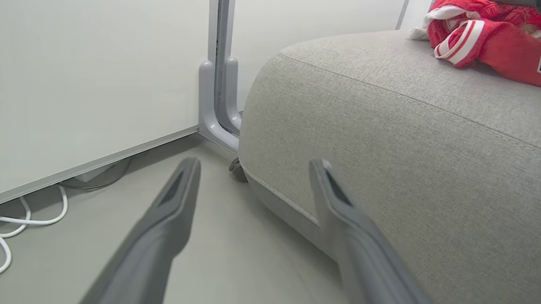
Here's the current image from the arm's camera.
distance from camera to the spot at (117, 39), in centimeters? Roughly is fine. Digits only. 48
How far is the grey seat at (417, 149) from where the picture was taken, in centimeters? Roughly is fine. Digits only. 31
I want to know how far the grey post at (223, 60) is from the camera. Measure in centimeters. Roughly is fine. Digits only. 69
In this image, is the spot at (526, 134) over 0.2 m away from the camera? Yes.
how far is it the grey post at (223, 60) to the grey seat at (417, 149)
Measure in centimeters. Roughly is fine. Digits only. 52
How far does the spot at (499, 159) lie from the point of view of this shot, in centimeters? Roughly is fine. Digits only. 27
